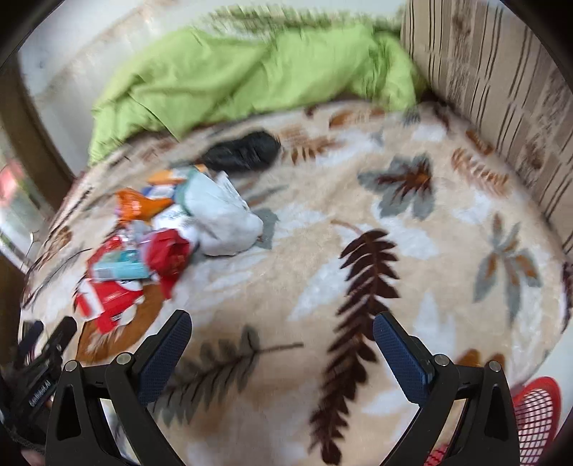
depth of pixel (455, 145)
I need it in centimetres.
30.8
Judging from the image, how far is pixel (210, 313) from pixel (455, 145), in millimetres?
514
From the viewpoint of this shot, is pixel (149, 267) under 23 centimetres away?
yep
